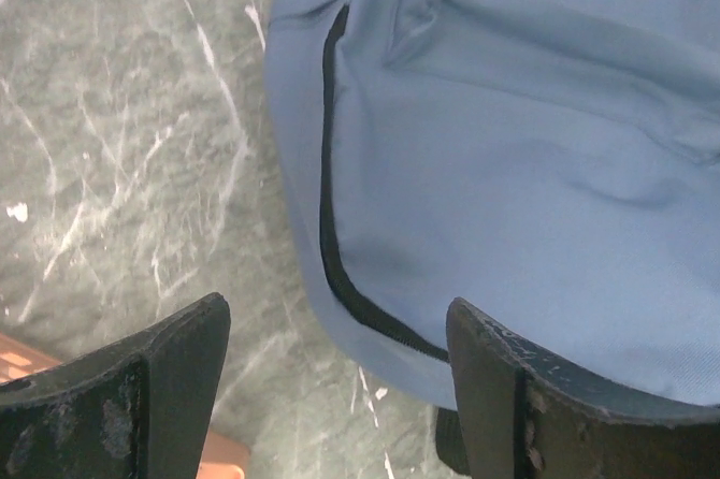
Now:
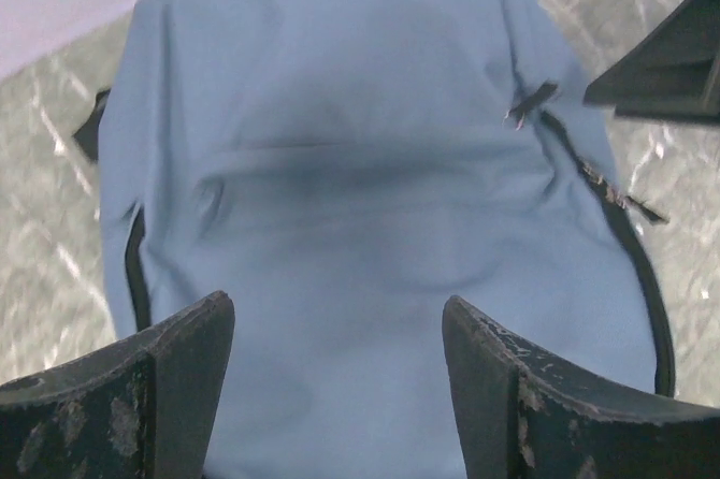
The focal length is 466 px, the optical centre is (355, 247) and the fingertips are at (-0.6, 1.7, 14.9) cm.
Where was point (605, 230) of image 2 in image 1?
out of view
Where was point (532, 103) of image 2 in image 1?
out of view
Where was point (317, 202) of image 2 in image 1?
[518, 74]
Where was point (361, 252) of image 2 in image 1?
[542, 140]
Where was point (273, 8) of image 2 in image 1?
out of view
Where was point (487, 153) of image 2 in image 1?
[695, 89]
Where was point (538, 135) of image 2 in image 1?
out of view
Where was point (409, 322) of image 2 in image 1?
[568, 216]
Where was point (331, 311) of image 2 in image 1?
[498, 183]
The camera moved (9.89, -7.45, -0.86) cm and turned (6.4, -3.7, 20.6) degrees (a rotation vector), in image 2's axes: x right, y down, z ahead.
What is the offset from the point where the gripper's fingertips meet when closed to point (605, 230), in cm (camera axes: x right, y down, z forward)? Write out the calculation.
Same point in image 1: out of view, so can't triangulate
Depth by eye: about 27.3 cm
Right of the camera: about 14.8 cm
Down from the camera: about -1.0 cm
Offset = (right, down, depth) - fingertips = (14.8, -1.0, 27.3) - (-0.6, 1.7, 14.9) = (15.4, -2.7, 12.4) cm
Between the fingers? no
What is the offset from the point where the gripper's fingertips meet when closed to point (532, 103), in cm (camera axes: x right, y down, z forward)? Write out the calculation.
Same point in image 1: out of view, so can't triangulate
Depth by eye: about 28.5 cm
Right of the camera = (x - centre x) * depth / focal length = (532 - 355) * 28.5 / 466 = 10.8 cm
Down from the camera = (y - centre y) * depth / focal length = (103 - 247) * 28.5 / 466 = -8.8 cm
Offset = (right, down, depth) - fingertips = (10.8, -8.8, 28.5) - (-0.6, 1.7, 14.9) = (11.4, -10.5, 13.6) cm
Between the fingers? no
